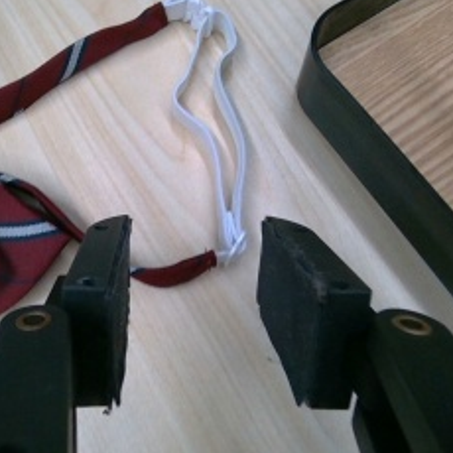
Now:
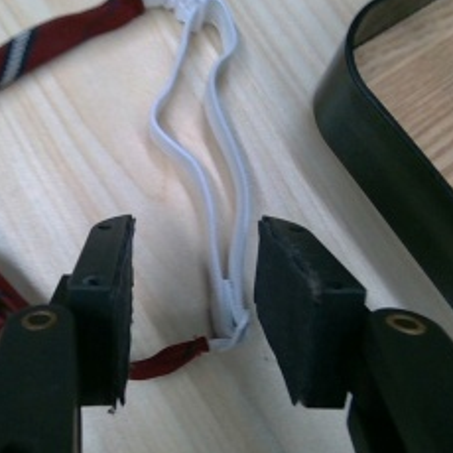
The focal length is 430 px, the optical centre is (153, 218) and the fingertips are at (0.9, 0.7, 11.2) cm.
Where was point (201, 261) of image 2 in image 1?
[211, 202]
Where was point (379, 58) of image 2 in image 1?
[344, 50]
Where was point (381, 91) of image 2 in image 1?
[345, 75]
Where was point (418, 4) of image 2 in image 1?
[374, 11]
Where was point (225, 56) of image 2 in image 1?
[227, 53]
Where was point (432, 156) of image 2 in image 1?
[384, 120]
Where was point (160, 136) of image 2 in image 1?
[181, 113]
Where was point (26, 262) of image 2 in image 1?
[81, 205]
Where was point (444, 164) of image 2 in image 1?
[394, 125]
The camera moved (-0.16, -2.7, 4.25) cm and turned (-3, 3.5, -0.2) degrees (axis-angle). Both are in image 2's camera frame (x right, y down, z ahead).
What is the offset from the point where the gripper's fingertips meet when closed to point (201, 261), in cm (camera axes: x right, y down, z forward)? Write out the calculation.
Match in image 1: (211, 202)
Lens distortion: small
Without the rotation = (211, 202) rotated by (3, -3.5, 0.2) degrees = (185, 180)
Parallax in y = 180 − 261 = -81 px
Pixels from centre = 180 − 218 = -38 px
Depth = (focal length × move down − pixels from centre × move ahead) ÷ parallax = (430 × (-2.7) − (-38) × 4.25) ÷ (-81) = (-1161 − (-161.5)) ÷ (-81) = -999.5 ÷ (-81) = 12.3 cm
Right of the camera = (x − centre x) × depth ÷ focal length = (201 − 153) × 12.3 ÷ 430 = 1.4 cm
Down from the camera = (y − centre y) × depth ÷ focal length = (261 − 218) × 12.3 ÷ 430 = 1.2 cm
From the fingertips = (right, down, depth) − fingertips = (1.4, 1.2, 12.3) − (0.9, 0.7, 11.2) = (0.5, 0.5, 1.1) cm
Between the fingers? maybe
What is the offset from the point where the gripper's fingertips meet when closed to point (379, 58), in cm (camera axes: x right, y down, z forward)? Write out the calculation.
Match in image 1: (344, 50)
Lens distortion: small
Without the rotation = (344, 50) rotated by (3, -3.5, 0.2) degrees = (318, 29)
Parallax in x = 318 − 379 = -61 px
Pixels from centre = 318 − 153 = 165 px
Depth = (focal length × move right − pixels from centre × move ahead) ÷ parallax = (430 × (-0.16) − 165 × 4.25) ÷ (-61) = (-68.8 − 701.25) ÷ (-61) = -770.05 ÷ (-61) = 12.6 cm
Right of the camera = (x − centre x) × depth ÷ focal length = (379 − 153) × 12.6 ÷ 430 = 6.6 cm
Down from the camera = (y − centre y) × depth ÷ focal length = (58 − 218) × 12.6 ÷ 430 = -4.7 cm
From the fingertips = (right, down, depth) − fingertips = (6.6, -4.7, 12.6) − (0.9, 0.7, 11.2) = (5.7, -5.4, 1.4) cm
Between the fingers? no
